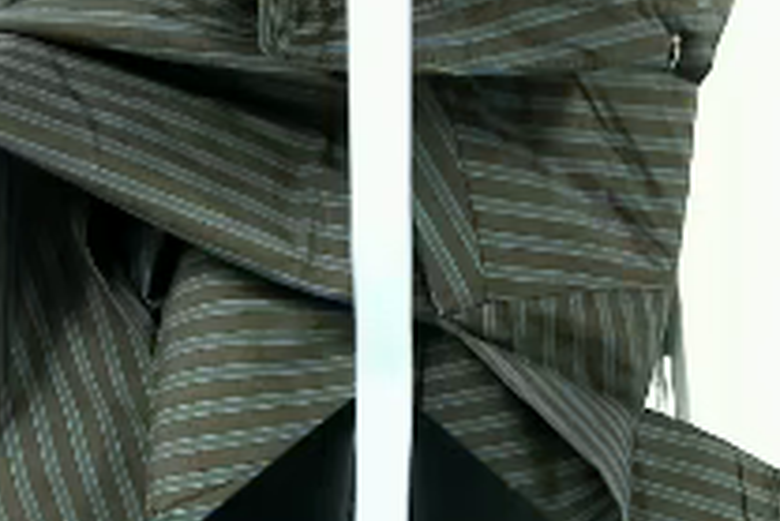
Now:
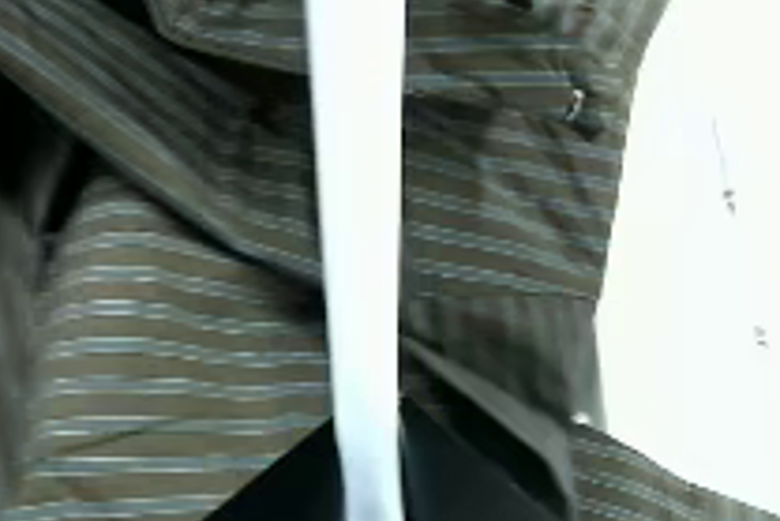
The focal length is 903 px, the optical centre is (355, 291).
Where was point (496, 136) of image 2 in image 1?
[565, 137]
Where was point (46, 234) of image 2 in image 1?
[155, 301]
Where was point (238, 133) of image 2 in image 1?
[306, 179]
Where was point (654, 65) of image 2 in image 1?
[743, 18]
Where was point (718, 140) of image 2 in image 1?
out of view
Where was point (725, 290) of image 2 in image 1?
out of view
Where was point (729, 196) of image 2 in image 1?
out of view
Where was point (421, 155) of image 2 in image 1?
[488, 165]
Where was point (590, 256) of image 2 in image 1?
[662, 249]
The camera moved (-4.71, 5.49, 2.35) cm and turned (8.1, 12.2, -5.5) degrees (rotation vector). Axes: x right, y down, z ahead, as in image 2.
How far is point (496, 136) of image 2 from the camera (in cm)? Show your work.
Match in image 1: (565, 137)
Lens distortion: small
Without the rotation = (565, 137) rotated by (-8.1, -12.2, 5.5) degrees = (375, 280)
Parallax in y = 280 - 136 = 144 px
Pixels from centre = 280 - 291 = -11 px
Depth = (focal length · move down - pixels from centre · move ahead) / parallax = (903 · 5.49 - (-11) · 2.35) / 144 = (4957.47 - (-25.85)) / 144 = 4983.32 / 144 = 34.6 cm
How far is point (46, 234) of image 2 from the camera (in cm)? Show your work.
Match in image 1: (155, 301)
Lens distortion: small
Without the rotation = (155, 301) rotated by (-8.1, -12.2, 5.5) degrees = (-70, 405)
Parallax in y = 405 - 234 = 171 px
Pixels from centre = 405 - 291 = 114 px
Depth = (focal length · move down - pixels from centre · move ahead) / parallax = (903 · 5.49 - 114 · 2.35) / 171 = (4957.47 - 267.9) / 171 = 4689.57 / 171 = 27.4 cm
